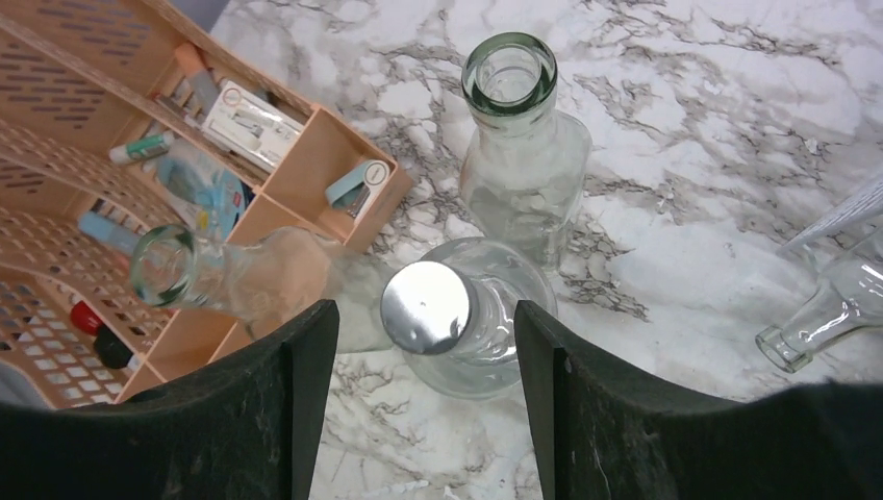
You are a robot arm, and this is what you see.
Which half of the picture would contain the short bottle seen at (258,281), left or right, after a flip that keeps the top and bottom edges where they are?
[A] left
[B] right
Answer: [B]
If the short bottle seen at (258,281) got shoved away from the silver cap seen at (427,302), would it move to the right from the camera's view?
[A] yes
[B] no
Answer: [B]
